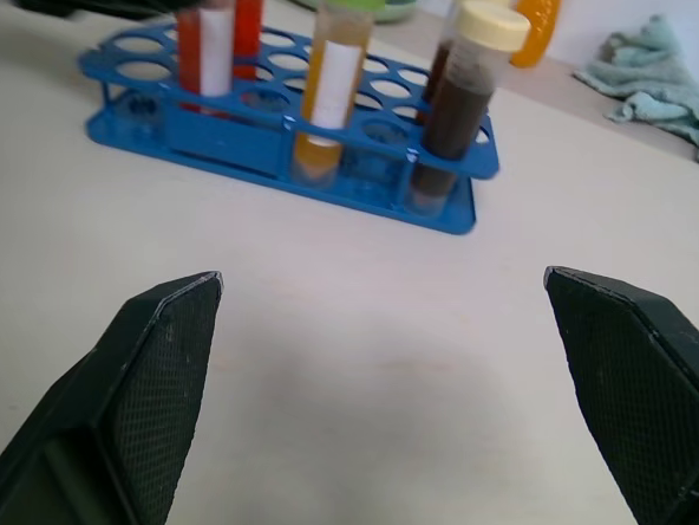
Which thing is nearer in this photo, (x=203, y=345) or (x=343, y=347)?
(x=203, y=345)

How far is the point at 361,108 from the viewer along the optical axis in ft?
0.959

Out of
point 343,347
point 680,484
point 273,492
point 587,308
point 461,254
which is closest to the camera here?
point 680,484

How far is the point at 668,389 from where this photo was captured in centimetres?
6.4

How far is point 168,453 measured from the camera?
0.072 meters

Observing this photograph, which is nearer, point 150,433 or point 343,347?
point 150,433

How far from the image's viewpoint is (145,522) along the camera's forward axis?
2.55 inches

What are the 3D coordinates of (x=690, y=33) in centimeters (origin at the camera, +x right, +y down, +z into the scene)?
(41.5, -27.9, 56.8)

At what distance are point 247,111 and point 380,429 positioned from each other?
0.584 ft

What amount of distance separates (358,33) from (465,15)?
0.052 metres

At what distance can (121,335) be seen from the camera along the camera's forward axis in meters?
0.066

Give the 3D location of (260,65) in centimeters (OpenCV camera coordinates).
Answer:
(-5.7, -12.6, 29.7)

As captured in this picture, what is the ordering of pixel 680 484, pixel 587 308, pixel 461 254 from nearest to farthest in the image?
pixel 680 484 < pixel 587 308 < pixel 461 254

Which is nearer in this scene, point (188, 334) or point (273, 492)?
point (188, 334)

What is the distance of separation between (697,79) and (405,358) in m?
0.626

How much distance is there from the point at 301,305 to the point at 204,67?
135mm

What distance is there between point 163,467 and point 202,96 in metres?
0.227

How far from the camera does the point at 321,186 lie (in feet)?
0.895

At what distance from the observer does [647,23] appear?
1.888ft

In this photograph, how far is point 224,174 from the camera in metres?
0.280

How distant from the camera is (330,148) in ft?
0.844

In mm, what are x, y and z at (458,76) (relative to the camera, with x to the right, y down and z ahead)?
(55, -94, 234)
